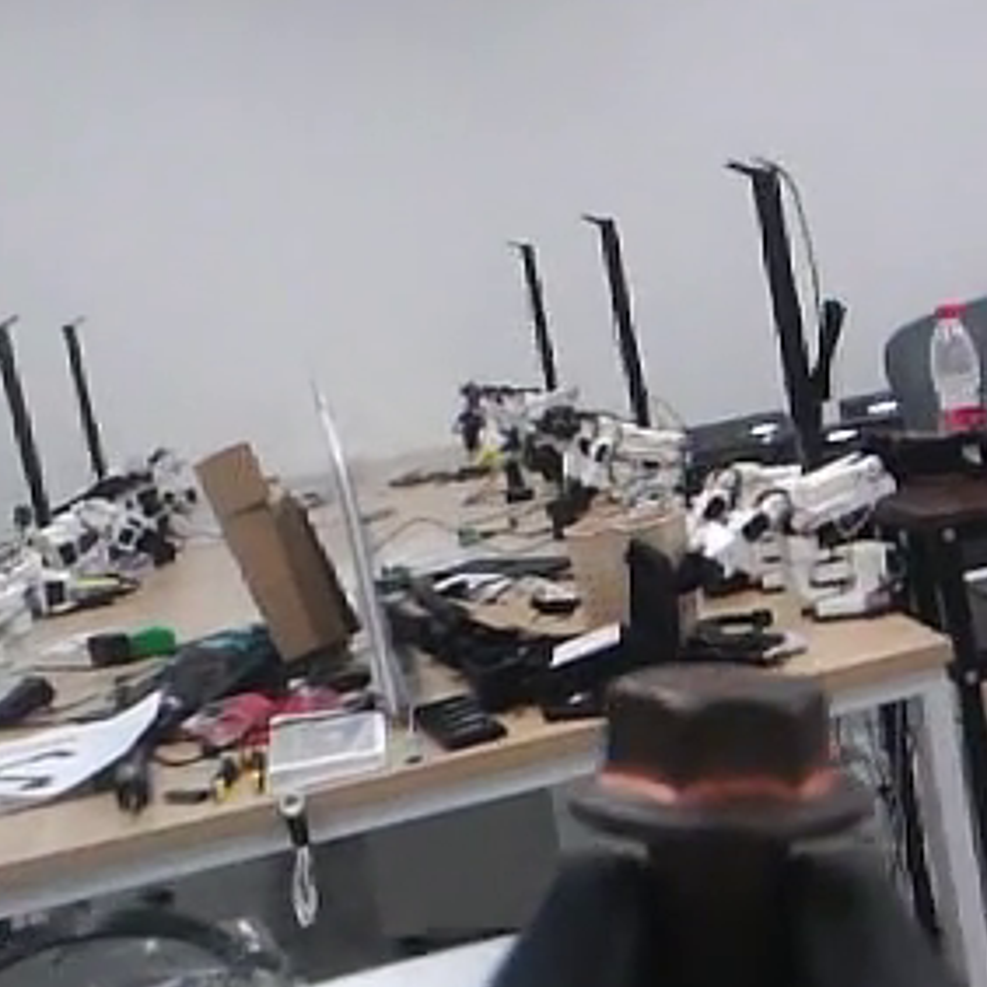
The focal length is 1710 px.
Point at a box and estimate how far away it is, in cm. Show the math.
Position in the image: (292, 575)
Endpoints: (231, 450), (324, 650)
Size in the image = sqrt((324 - 231)**2 + (650 - 450)**2) = 221 px
Actual size ~ 31.5 cm
Depth = focal length * actual size / size in the image = 1710 * 31.5 / 221 = 243.7 cm
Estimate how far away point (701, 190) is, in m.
4.07
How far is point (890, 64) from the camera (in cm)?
411.1
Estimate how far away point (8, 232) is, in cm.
377.5
